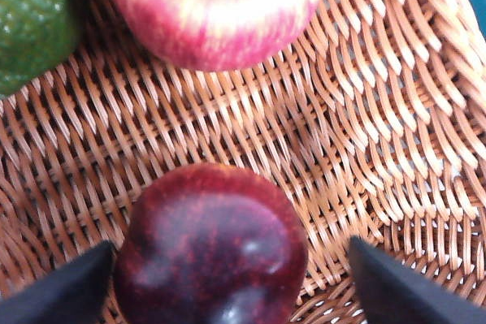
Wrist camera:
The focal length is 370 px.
Say how far the tool tip is from the brown wicker basket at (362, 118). Answer in millimeters. Number only.
Answer:
76
Compute the lateral displacement of the green fruit from the center of the fingertips. Answer in millimeters. Number only. Count right as positive.
Answer:
-59
What's the approach distance from the fingertips to the green fruit (millimeters)? Number only.
Answer:
8
you need to point at the green fruit - up or down in your camera picture?
Answer:
up
